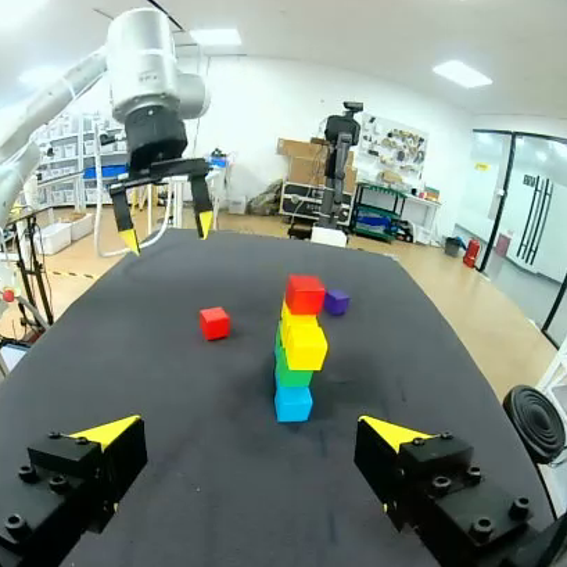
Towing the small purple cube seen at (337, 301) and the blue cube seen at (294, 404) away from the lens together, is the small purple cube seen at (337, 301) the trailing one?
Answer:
no
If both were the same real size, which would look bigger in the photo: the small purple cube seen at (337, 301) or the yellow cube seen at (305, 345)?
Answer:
the yellow cube
